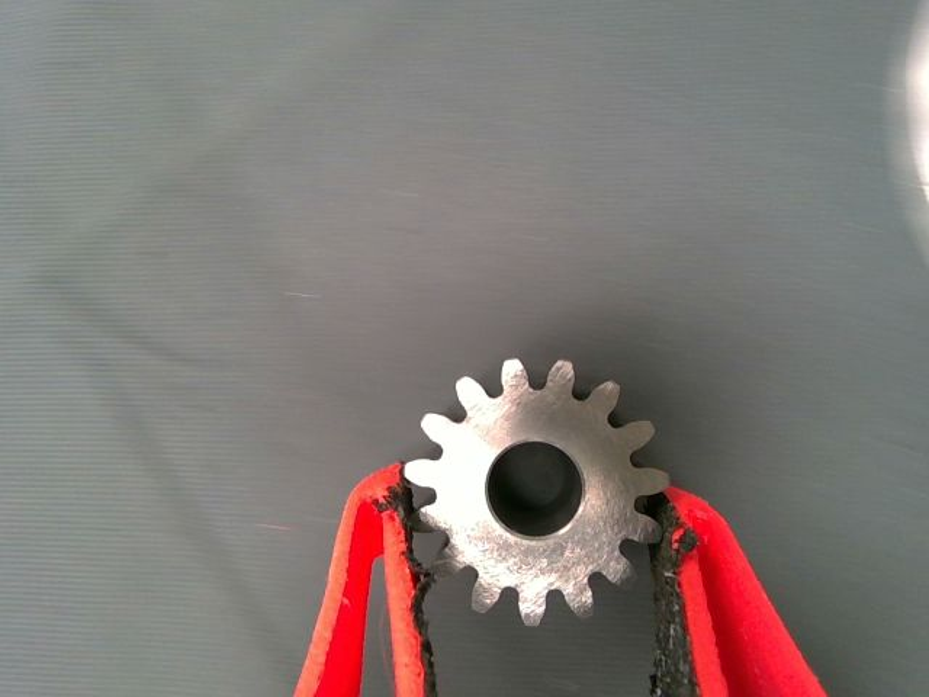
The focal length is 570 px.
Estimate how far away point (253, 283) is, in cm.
12.1
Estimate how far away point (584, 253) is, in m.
0.116
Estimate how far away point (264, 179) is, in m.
0.122
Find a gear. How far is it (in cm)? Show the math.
Pixel: (533, 562)
Edge pixels: (502, 368), (582, 615)
Apparent size = √((582 - 502)² + (615 - 368)²) = 260 px
Actual size ≈ 3.9 cm
Depth = focal length × actual size / apparent size = 570 × 3.9 / 260 = 8.6 cm
